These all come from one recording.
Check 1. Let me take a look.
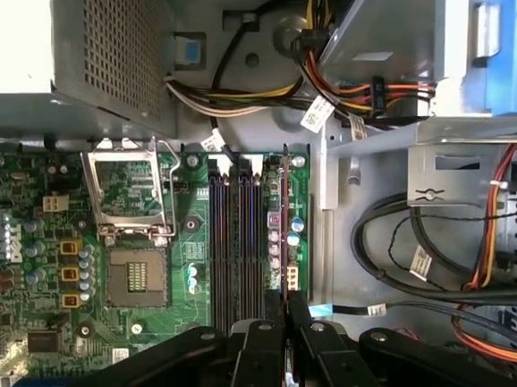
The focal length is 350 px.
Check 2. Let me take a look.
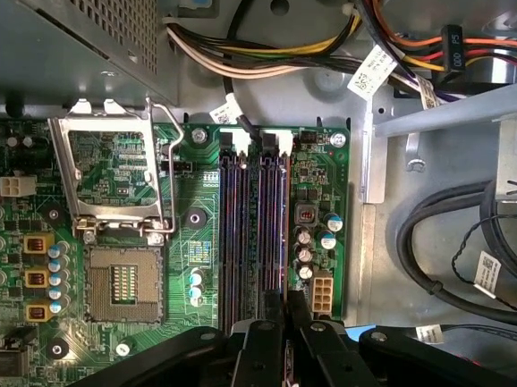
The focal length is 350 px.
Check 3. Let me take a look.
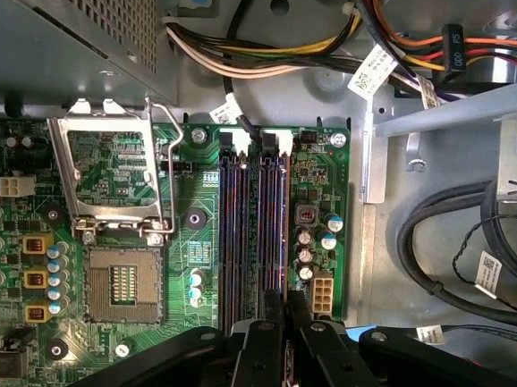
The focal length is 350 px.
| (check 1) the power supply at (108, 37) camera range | 133 mm |
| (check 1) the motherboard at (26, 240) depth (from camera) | 242 mm |
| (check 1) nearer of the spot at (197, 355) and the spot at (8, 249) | The spot at (197, 355) |
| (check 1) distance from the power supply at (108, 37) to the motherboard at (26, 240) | 176 mm |
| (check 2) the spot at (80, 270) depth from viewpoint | 189 mm |
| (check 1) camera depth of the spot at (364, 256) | 253 mm |
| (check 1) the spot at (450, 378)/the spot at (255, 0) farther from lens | The spot at (255, 0) |
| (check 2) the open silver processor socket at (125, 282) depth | 190 mm |
